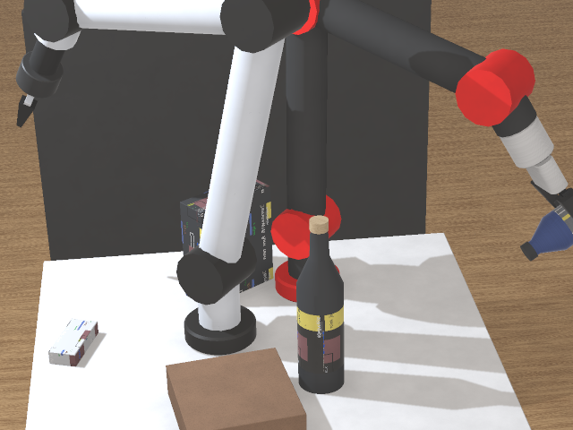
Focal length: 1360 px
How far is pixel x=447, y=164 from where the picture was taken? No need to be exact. 4.5 metres
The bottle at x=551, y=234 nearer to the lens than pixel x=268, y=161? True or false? True
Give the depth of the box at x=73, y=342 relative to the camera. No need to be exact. 2.3 metres
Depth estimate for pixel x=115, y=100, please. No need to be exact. 2.8 metres
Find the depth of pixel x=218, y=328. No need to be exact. 2.3 metres
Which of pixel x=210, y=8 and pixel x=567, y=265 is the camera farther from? Pixel x=567, y=265
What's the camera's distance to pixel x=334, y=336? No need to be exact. 2.2 metres
